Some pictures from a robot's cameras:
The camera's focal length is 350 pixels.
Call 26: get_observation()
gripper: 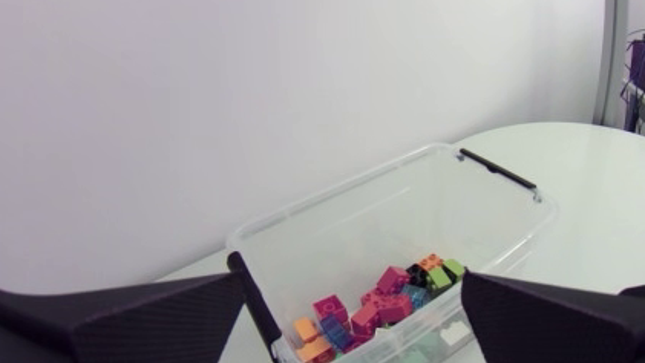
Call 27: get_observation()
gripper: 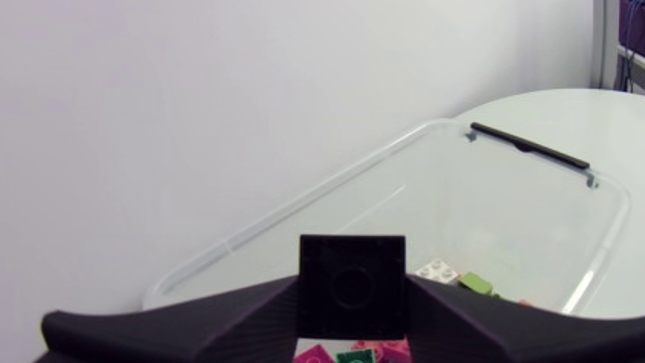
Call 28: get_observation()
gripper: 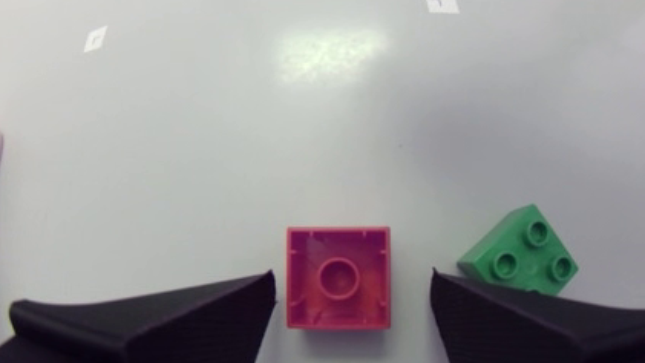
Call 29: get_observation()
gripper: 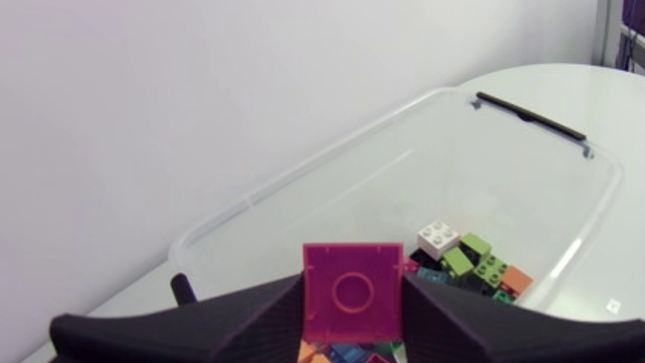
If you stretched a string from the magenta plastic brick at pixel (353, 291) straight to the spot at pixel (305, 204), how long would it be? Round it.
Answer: 16cm
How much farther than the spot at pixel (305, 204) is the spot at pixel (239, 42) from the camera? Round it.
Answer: 16cm
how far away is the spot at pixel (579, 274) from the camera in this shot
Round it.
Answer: 29cm
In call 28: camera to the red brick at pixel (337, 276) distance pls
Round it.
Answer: 11cm
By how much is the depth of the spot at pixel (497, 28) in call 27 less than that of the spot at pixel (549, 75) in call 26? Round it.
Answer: 21cm
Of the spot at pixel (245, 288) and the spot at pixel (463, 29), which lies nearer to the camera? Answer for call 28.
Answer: the spot at pixel (245, 288)
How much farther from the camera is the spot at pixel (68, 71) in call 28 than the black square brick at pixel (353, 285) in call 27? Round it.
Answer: 6cm
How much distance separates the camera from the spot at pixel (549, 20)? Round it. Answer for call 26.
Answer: 80cm
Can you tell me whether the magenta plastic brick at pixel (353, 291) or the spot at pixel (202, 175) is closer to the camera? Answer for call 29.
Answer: the magenta plastic brick at pixel (353, 291)
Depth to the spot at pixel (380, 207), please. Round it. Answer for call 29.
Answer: 31cm
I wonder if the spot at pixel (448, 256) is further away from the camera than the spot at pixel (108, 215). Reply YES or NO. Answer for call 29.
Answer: NO
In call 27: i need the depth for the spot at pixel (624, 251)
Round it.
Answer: 30cm
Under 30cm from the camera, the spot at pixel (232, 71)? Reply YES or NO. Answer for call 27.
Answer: NO
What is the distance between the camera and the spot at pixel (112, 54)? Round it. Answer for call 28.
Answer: 16cm
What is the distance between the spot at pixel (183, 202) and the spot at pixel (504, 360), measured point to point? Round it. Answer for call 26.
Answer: 54cm
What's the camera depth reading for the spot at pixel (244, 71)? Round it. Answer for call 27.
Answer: 43cm
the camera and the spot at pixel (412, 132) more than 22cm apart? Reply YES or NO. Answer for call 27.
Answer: YES
